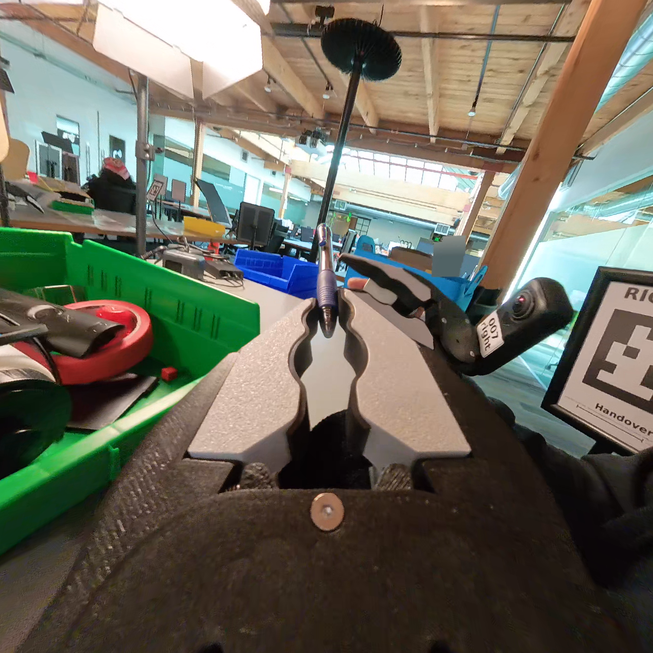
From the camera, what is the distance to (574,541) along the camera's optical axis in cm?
25.5

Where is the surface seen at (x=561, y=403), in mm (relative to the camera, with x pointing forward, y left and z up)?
(568, -487, -160)

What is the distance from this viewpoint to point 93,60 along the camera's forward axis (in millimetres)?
4858

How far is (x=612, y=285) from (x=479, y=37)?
138.04 inches

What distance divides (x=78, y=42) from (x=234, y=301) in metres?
7.698

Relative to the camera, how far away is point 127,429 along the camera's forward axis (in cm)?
15.6

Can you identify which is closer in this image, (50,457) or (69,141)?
(50,457)

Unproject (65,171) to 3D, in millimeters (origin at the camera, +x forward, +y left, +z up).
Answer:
(2865, 2726, 1616)

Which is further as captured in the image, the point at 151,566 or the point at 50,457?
the point at 50,457

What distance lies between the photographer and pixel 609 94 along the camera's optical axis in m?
2.168

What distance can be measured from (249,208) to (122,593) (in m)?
2.279

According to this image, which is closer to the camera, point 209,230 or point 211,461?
point 211,461

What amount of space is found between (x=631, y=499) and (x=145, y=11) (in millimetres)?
988

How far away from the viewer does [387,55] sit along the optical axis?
1.293 meters

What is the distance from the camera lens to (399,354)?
0.301 feet

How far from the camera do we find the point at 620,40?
116.2 cm

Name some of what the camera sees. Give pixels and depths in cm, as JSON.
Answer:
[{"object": "black-framed card", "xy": [615, 356], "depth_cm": 49.3}, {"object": "pen", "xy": [325, 279], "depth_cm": 14.9}, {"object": "red wheel", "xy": [116, 339], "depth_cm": 24.9}, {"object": "grey worktop", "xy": [261, 293], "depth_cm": 68.2}, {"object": "glossy green plastic bin", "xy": [169, 318], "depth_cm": 29.7}]

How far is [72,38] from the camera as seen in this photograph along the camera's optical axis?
4600 mm
